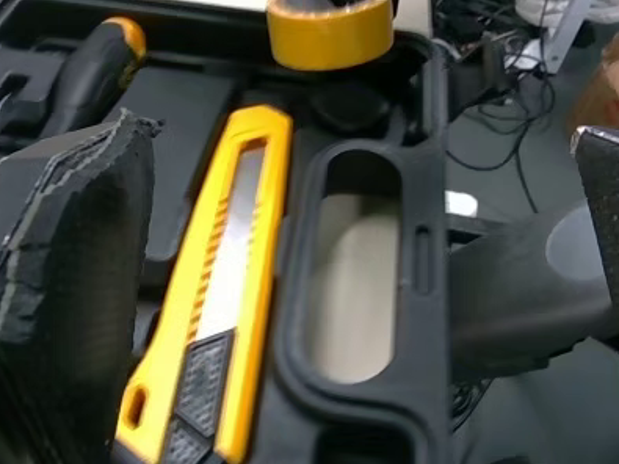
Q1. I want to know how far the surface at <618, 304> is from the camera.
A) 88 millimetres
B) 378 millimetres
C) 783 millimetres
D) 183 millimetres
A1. A

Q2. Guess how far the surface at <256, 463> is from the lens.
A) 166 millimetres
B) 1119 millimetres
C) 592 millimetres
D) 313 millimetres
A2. A

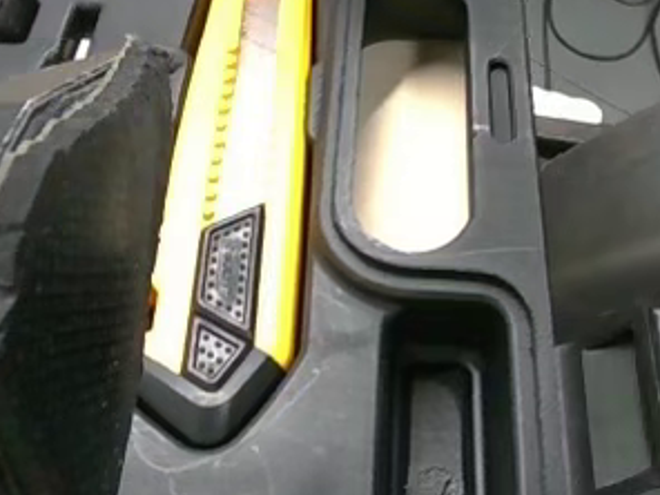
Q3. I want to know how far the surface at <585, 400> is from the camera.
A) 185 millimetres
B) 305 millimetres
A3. A

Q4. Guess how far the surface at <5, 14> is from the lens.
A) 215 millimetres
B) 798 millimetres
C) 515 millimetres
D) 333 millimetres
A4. A

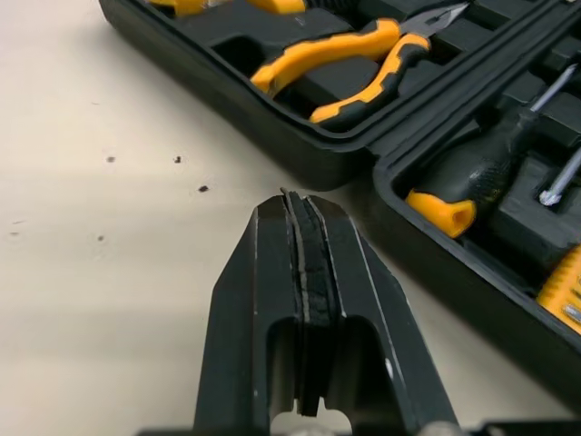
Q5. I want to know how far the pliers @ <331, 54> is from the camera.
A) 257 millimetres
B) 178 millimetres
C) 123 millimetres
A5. B

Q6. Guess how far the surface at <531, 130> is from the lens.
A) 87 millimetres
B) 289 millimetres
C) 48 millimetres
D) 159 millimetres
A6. D

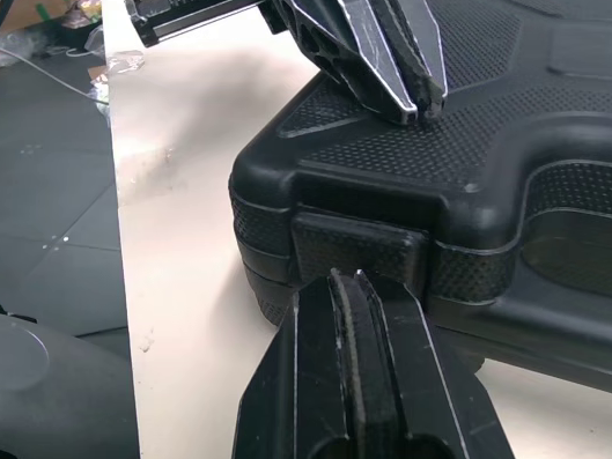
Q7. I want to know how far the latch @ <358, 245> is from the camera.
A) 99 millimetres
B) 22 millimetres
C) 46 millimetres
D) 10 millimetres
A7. A

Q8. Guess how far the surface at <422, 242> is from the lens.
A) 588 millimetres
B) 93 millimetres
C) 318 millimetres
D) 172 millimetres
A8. B

